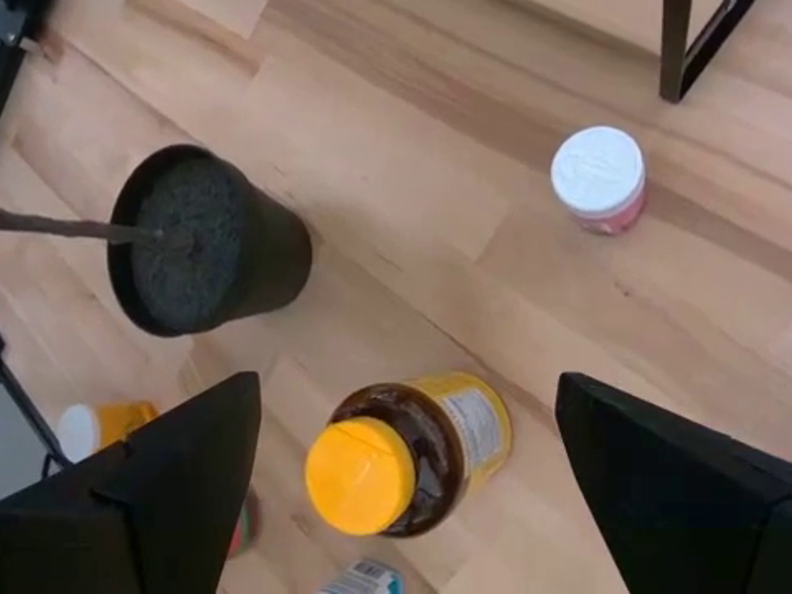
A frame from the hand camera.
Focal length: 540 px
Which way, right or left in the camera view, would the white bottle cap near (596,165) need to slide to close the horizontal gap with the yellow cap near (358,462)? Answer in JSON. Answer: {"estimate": "left"}
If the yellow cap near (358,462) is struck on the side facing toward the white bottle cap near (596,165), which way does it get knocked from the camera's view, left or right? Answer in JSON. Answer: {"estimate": "left"}
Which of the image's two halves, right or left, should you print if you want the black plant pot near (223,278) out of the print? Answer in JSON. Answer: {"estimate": "right"}
